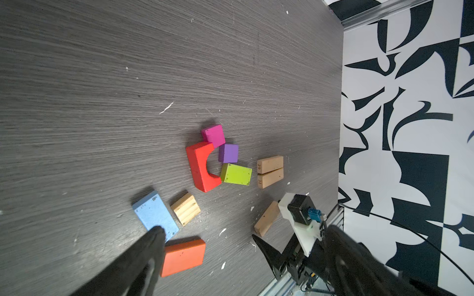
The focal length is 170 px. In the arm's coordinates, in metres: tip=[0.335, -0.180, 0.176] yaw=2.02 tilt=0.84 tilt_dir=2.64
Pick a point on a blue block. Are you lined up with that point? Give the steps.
Blue block: pixel (150, 209)
Where the gripper would land, going straight down: (156, 181)
Offset right in the picture ~ -0.011 m
Offset up in the picture ~ -0.027 m
Picture right, in the arm's axes = (cos(yaw), sin(yaw)) = (cos(2.02), sin(2.02)) = (-0.434, 0.901)
Picture up, in the arm's axes = (-sin(yaw), cos(yaw)) = (-0.901, -0.434)
Move = offset right * picture right + offset up * picture up = -0.011 * (-0.434, 0.901) + (-0.027) * (-0.901, -0.434) = (0.029, 0.002) m
New position = tip + move = (0.335, -0.180) + (0.029, 0.002) = (0.364, -0.178) m
Length of the move = sqrt(0.029**2 + 0.002**2) = 0.029 m
Lined up (within 0.02 m)? 0.029 >= 0.02, so no
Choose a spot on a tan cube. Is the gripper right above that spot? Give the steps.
Tan cube: pixel (186, 209)
Where the gripper would land, going straight down: (156, 181)
Offset right in the picture ~ 0.034 m
Offset up in the picture ~ -0.040 m
Picture right, in the arm's axes = (cos(yaw), sin(yaw)) = (cos(2.02), sin(2.02)) = (-0.434, 0.901)
Picture up, in the arm's axes = (-sin(yaw), cos(yaw)) = (-0.901, -0.434)
Move = offset right * picture right + offset up * picture up = 0.034 * (-0.434, 0.901) + (-0.040) * (-0.901, -0.434) = (0.021, 0.048) m
New position = tip + move = (0.335, -0.180) + (0.021, 0.048) = (0.356, -0.132) m
Length of the move = sqrt(0.021**2 + 0.048**2) = 0.052 m
Lined up (within 0.02 m)? 0.052 >= 0.02, so no
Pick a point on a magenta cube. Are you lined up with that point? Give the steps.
Magenta cube: pixel (213, 134)
Where the gripper would land, going straight down: (156, 181)
Offset right in the picture ~ 0.075 m
Offset up in the picture ~ 0.058 m
Picture right, in the arm's axes = (cos(yaw), sin(yaw)) = (cos(2.02), sin(2.02)) = (-0.434, 0.901)
Picture up, in the arm's axes = (-sin(yaw), cos(yaw)) = (-0.901, -0.434)
Move = offset right * picture right + offset up * picture up = 0.075 * (-0.434, 0.901) + 0.058 * (-0.901, -0.434) = (-0.085, 0.042) m
New position = tip + move = (0.335, -0.180) + (-0.085, 0.042) = (0.250, -0.138) m
Length of the move = sqrt((-0.085)**2 + 0.042**2) = 0.095 m
Lined up (within 0.02 m)? 0.095 >= 0.02, so no
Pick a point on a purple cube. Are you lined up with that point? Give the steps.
Purple cube: pixel (229, 149)
Where the gripper would land, going straight down: (156, 181)
Offset right in the picture ~ 0.108 m
Offset up in the picture ~ 0.035 m
Picture right, in the arm's axes = (cos(yaw), sin(yaw)) = (cos(2.02), sin(2.02)) = (-0.434, 0.901)
Picture up, in the arm's axes = (-sin(yaw), cos(yaw)) = (-0.901, -0.434)
Move = offset right * picture right + offset up * picture up = 0.108 * (-0.434, 0.901) + 0.035 * (-0.901, -0.434) = (-0.078, 0.082) m
New position = tip + move = (0.335, -0.180) + (-0.078, 0.082) = (0.257, -0.098) m
Length of the move = sqrt((-0.078)**2 + 0.082**2) = 0.113 m
Lined up (within 0.02 m)? 0.113 >= 0.02, so no
